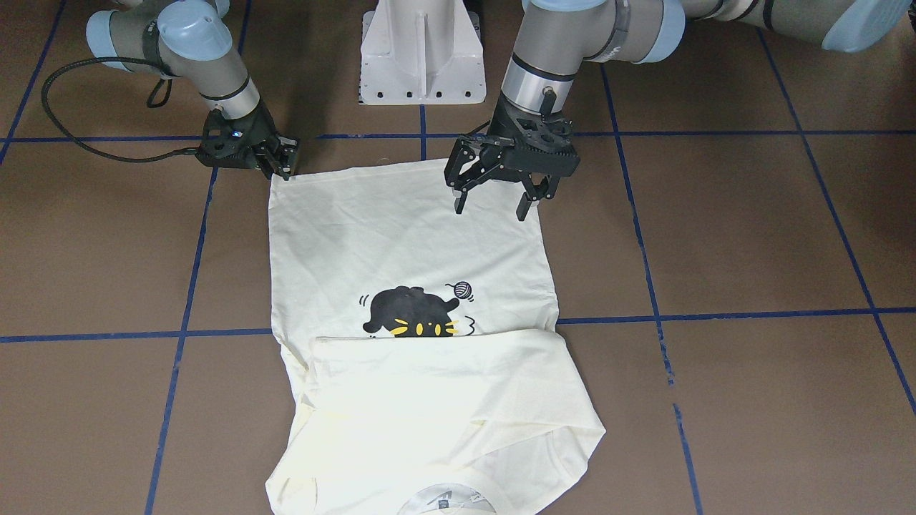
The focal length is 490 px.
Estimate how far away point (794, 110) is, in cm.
107.3
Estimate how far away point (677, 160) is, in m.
1.007
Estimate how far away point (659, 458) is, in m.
0.758
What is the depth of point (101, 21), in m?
0.651
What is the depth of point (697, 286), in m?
0.886
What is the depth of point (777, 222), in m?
0.959
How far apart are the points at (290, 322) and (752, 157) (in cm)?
95.9
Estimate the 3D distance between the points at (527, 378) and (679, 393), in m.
0.256
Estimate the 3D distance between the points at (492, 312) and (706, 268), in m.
0.409
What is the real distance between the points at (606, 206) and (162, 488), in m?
0.872
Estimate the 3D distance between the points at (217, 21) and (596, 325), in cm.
72.0
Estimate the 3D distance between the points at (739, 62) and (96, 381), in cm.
141.5
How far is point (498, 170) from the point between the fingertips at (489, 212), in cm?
8.6
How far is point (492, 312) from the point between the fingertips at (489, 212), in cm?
21.9
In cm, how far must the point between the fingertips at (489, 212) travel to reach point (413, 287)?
23.3
